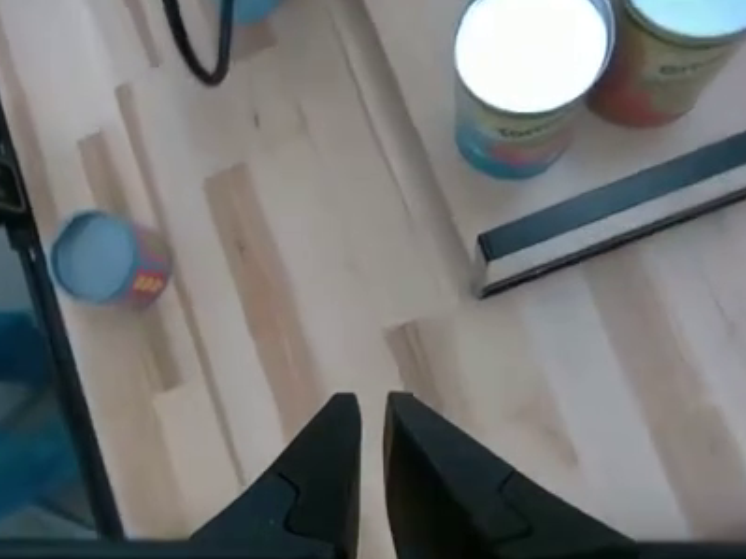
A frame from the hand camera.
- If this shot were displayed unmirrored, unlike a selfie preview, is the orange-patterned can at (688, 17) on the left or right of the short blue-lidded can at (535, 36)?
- Right.
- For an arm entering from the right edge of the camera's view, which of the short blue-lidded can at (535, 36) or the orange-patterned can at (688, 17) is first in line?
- The orange-patterned can.
